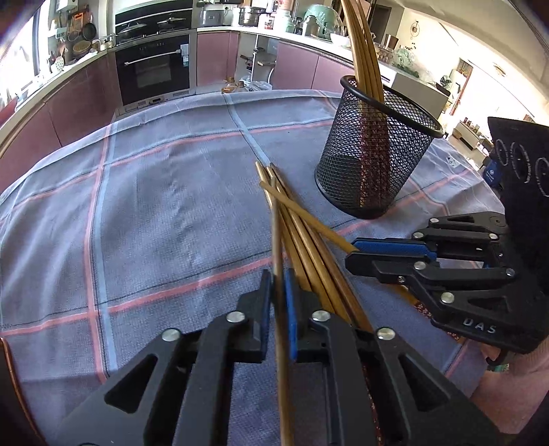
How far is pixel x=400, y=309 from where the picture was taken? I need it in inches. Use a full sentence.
The distance from the camera to pixel x=400, y=309 is 5.0 inches.
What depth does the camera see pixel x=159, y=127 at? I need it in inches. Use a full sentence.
Pixel x=159, y=127 sits 8.0 inches from the camera.
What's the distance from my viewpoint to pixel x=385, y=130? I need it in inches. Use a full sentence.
The distance between the lens and pixel x=385, y=130 is 4.5 inches.
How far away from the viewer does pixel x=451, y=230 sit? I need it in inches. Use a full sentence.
In camera coordinates, pixel x=451, y=230 has a depth of 4.5 inches.
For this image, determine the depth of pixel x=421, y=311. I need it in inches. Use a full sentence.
Seen from the camera, pixel x=421, y=311 lies at a depth of 5.0 inches.
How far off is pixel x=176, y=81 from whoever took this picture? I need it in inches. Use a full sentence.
The estimated depth of pixel x=176, y=81 from the camera is 65.7 inches.
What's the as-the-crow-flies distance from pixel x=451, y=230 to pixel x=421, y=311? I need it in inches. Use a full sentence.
The real-world distance between pixel x=451, y=230 and pixel x=421, y=311 is approximately 2.6 inches.
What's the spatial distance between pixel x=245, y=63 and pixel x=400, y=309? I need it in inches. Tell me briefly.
Straight-line distance, pixel x=245, y=63 to pixel x=400, y=309: 80.6 inches.
